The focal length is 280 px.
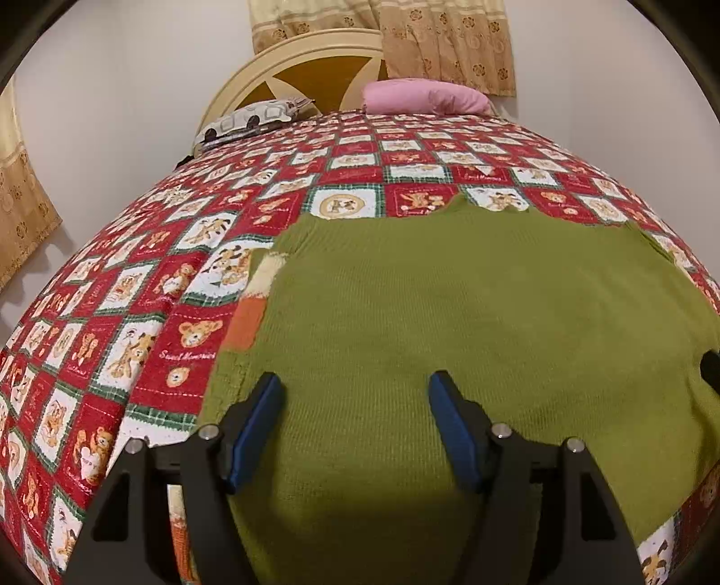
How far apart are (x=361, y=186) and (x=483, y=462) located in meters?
0.319

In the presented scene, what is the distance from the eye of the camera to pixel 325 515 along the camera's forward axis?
78mm

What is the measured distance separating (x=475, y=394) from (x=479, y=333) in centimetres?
3.6

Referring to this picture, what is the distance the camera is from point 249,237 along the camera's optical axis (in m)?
0.262

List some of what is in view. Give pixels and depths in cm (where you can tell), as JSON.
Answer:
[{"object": "green knitted garment", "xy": [450, 315], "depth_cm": 14.2}, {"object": "cream headboard", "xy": [288, 59]}, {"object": "grey patterned pillow", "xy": [252, 117], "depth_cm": 100.8}, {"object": "pink pillow", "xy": [423, 96], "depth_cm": 81.8}]

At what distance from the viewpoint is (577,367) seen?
0.106 metres

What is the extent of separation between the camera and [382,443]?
0.095 m

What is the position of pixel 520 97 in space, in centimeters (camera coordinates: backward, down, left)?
(-105.8, -125.5, -101.2)

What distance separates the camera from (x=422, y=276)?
0.166 meters

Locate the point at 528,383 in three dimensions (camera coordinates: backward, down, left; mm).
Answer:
(-107, 36, -83)

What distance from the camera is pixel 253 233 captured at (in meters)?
0.268

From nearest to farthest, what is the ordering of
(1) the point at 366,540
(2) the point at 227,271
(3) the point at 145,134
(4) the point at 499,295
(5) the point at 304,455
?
(1) the point at 366,540 < (5) the point at 304,455 < (4) the point at 499,295 < (2) the point at 227,271 < (3) the point at 145,134

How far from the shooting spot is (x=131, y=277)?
0.266 m

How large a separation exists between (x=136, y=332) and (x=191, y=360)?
0.100 meters

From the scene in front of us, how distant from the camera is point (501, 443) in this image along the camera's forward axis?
0.063m

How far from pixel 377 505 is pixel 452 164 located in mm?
439

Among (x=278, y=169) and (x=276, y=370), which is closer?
(x=276, y=370)
